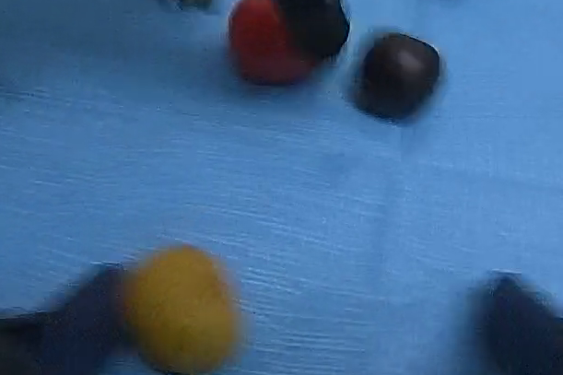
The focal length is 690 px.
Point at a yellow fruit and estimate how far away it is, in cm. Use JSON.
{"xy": [179, 306], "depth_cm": 13.9}
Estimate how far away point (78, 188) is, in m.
0.18
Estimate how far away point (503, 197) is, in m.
0.19
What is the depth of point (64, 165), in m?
0.19
